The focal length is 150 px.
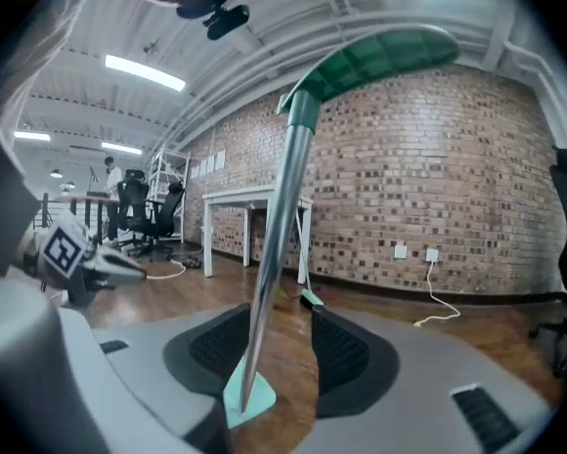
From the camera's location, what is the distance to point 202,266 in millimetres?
1511

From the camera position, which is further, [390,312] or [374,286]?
[374,286]

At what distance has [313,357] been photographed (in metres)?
0.465

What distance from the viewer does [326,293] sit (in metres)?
1.071

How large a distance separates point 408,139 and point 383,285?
3.795ft

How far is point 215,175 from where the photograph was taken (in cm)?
205.6

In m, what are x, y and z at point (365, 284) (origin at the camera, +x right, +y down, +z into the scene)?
(0.644, 0.449, 1.026)

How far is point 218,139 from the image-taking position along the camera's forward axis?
207.1 centimetres

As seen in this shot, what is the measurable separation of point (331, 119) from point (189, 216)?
108.38 inches

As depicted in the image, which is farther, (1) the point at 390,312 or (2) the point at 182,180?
(2) the point at 182,180

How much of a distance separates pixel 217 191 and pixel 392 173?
209.1 centimetres

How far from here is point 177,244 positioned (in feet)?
7.926

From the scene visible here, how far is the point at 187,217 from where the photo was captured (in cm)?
258.0

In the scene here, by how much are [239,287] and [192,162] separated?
107.19 inches

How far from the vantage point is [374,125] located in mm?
975

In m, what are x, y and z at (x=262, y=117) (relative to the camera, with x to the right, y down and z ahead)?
(-0.262, -1.371, 1.599)

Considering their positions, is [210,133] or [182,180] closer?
[210,133]

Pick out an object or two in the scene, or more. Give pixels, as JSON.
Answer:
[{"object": "pole", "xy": [273, 244]}, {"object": "pan", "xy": [249, 396]}]
